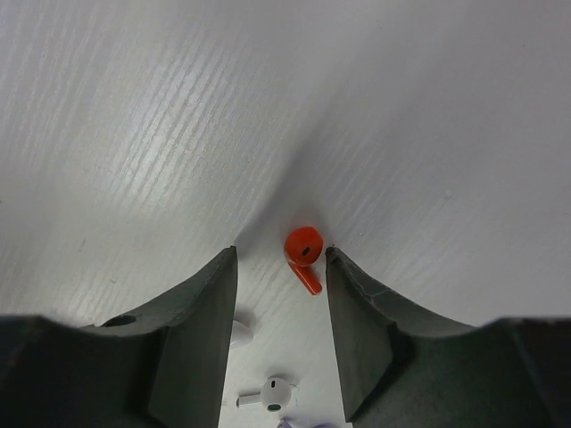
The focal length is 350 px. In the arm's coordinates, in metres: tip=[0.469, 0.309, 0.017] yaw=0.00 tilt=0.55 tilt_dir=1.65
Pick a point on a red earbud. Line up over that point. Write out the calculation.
Red earbud: pixel (304, 242)
Going straight down, the gripper lands at: (281, 251)
Error right in the picture: about 0.010 m
Error up in the picture: about 0.008 m
Picture right, in the arm's axes = (cos(yaw), sin(yaw)) = (cos(0.00), sin(0.00)) = (1.000, 0.000)
Picture up, in the arm's axes = (-sin(yaw), cos(yaw)) = (0.000, 1.000)
Move = error right * picture right + error up * picture up = 0.010 * (1.000, 0.000) + 0.008 * (0.000, 1.000) = (0.010, 0.008) m
New position = tip + move = (0.469, 0.309) + (0.010, 0.008) = (0.479, 0.317) m
Length of the move = sqrt(0.010^2 + 0.008^2) = 0.013 m
Lined up to begin with (within 0.02 m)? 0.013 < 0.02, so yes
